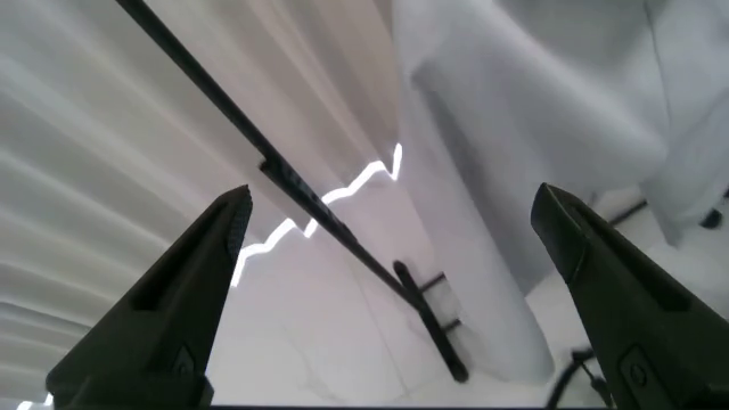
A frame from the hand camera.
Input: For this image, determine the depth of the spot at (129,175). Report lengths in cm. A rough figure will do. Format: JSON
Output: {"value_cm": 110}
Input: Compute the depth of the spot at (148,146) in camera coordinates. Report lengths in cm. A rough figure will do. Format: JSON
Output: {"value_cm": 107}
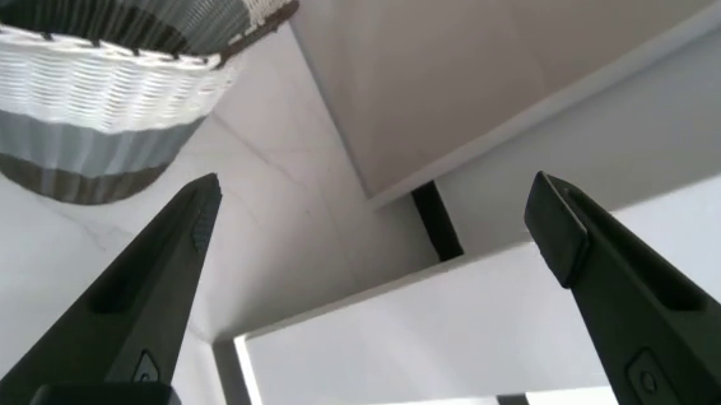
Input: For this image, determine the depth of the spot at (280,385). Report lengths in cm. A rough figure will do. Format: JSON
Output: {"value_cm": 65}
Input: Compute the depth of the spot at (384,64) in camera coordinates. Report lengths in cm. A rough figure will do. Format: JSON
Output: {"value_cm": 117}
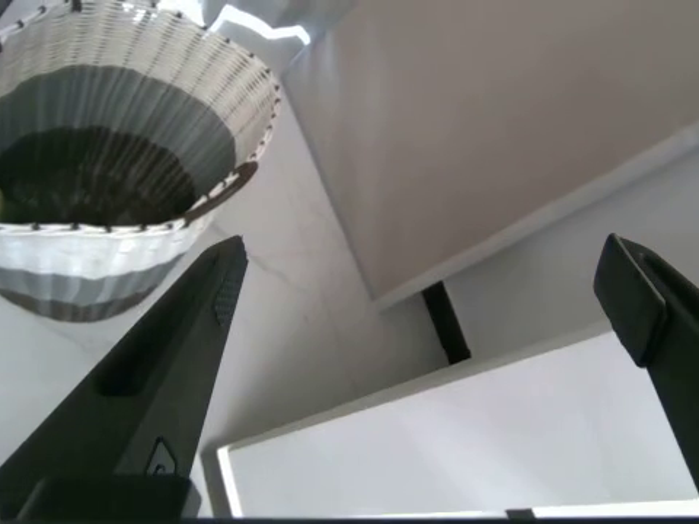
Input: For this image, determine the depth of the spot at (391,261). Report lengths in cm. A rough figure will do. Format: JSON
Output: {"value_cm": 136}
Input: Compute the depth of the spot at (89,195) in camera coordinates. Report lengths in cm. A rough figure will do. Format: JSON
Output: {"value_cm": 101}
